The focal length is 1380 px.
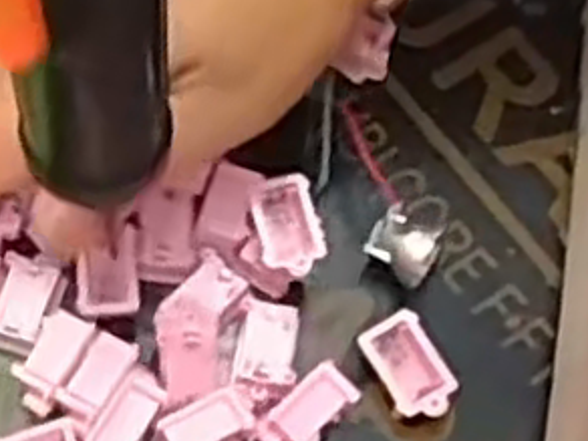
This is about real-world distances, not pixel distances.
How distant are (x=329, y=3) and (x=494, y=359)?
4.74 inches

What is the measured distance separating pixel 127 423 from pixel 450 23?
175mm

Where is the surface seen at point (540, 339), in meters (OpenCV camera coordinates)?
(0.073, 0.036, 0.420)

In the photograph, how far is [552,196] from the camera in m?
0.44

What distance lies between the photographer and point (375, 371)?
0.40 m

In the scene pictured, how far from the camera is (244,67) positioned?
364 mm

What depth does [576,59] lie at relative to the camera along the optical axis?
458 millimetres

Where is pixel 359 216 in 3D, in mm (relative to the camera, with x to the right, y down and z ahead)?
(21, -1, 444)

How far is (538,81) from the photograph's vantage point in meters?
0.45

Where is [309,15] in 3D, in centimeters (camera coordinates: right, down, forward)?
(0.4, -5.5, 37.1)

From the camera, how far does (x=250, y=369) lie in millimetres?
398

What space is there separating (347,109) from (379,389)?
8.8 centimetres

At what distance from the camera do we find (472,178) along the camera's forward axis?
43.9 cm

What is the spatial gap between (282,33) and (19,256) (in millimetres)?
104

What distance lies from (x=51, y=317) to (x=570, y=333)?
155 millimetres

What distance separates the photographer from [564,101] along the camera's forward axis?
0.45 m

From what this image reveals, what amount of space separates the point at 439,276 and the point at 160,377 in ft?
0.31

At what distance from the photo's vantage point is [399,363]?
40.4 cm
